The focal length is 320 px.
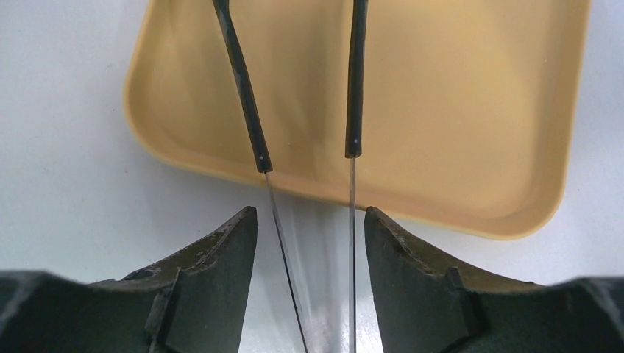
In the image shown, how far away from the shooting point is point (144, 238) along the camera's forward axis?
15.3 cm

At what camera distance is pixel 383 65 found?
0.563 ft

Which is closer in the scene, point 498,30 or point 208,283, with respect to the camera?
point 208,283

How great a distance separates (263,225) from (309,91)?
0.073 metres

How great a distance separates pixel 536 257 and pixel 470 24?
0.135 m

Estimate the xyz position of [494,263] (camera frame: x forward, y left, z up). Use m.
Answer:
(0.171, -0.098, -0.047)

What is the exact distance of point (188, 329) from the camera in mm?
67

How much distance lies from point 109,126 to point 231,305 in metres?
0.114

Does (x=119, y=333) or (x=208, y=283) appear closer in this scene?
(x=119, y=333)

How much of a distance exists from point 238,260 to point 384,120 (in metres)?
0.105

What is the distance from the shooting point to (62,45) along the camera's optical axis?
157 millimetres

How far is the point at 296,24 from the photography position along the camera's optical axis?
0.168 metres

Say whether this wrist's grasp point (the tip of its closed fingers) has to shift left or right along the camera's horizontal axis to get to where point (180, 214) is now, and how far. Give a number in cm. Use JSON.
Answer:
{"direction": "left", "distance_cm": 6.5}

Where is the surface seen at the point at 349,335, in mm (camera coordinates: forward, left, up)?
(160, -17, -81)

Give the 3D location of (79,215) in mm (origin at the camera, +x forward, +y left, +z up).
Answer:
(151, 113, -19)

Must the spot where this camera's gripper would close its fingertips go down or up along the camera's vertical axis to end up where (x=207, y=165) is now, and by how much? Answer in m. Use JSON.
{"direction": "up", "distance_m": 0.023}

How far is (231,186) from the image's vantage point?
0.160 meters

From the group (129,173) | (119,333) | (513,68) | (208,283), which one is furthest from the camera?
(513,68)

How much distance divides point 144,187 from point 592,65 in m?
0.260

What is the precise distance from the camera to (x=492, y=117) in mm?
176

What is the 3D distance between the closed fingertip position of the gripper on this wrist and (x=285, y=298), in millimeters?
47

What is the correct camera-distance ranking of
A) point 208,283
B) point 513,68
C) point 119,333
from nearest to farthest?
point 119,333 → point 208,283 → point 513,68

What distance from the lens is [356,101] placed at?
0.497 ft

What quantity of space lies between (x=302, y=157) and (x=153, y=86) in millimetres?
82

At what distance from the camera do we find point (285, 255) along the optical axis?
160mm

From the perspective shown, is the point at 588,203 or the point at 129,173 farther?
the point at 588,203

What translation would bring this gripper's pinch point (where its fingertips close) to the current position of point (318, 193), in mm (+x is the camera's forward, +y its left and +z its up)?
(11, -4, 8)
